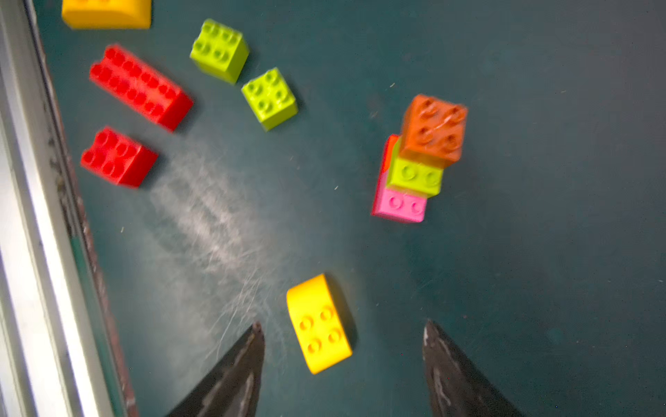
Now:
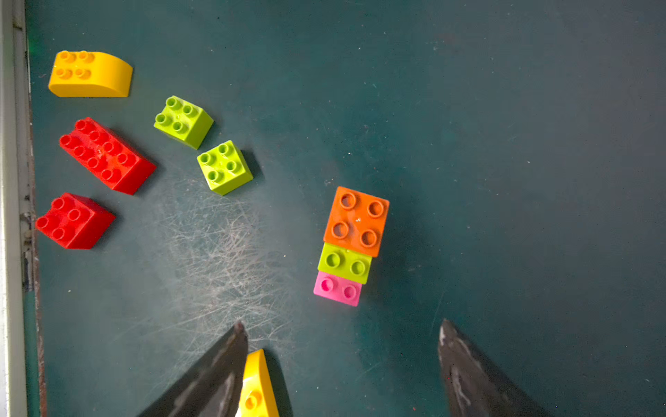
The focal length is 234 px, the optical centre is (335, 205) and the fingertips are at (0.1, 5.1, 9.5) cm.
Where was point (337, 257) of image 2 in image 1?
[411, 169]
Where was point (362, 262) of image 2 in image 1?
[435, 173]
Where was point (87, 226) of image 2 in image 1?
[134, 162]
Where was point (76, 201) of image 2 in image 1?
[119, 136]
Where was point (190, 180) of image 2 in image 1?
[231, 116]
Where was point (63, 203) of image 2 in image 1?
[107, 137]
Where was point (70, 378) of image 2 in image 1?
[138, 311]
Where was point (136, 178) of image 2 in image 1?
[177, 113]
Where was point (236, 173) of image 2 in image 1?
[284, 103]
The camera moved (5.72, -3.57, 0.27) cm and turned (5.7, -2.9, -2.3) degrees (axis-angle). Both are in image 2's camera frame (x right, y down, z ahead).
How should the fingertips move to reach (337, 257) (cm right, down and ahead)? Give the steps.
In image 1: (411, 169)
Lens distortion: small
Without the rotation = (411, 169) rotated by (-5.7, 2.9, 2.3) degrees = (424, 195)
Disparity in x = 424 − 337 = 87 px
Pixels from centre = 424 − 335 = 89 px
Depth = (focal length × move right − pixels from centre × move ahead) ÷ disparity = (234 × 5.72 − 89 × 0.27) ÷ 87 = (1338.48 − 24.03) ÷ 87 = 1314.45 ÷ 87 = 15.1 cm
Right of the camera ≈ 0.1 cm
Down from the camera ≈ 3.2 cm
From the fingertips = (right, down, depth) − fingertips = (0.1, 3.2, 15.1) − (0.1, 5.1, 9.5) = (0.0, -1.9, 5.6) cm
If I closed now, would that point be between the fingertips? no
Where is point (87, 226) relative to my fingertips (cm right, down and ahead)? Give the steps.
In image 1: (134, 162)
Lens distortion: small
Without the rotation = (134, 162) rotated by (-5.7, 2.9, 2.3) degrees = (158, 180)
Disparity in x = 158 − 87 = 71 px
Pixels from centre = 158 − 335 = -177 px
Depth = (focal length × move right − pixels from centre × move ahead) ÷ disparity = (234 × 5.72 − (-177) × 0.27) ÷ 71 = (1338.48 − (-47.79)) ÷ 71 = 1386.27 ÷ 71 = 19.5 cm
Right of the camera = (x − centre x) × depth ÷ focal length = (87 − 335) × 19.5 ÷ 234 = -20.7 cm
Down from the camera = (y − centre y) × depth ÷ focal length = (226 − 205) × 19.5 ÷ 234 = 1.8 cm
From the fingertips = (right, down, depth) − fingertips = (-20.7, 1.8, 19.5) − (0.1, 5.1, 9.5) = (-20.8, -3.3, 10.0) cm
If I closed now, would that point be between the fingertips? no
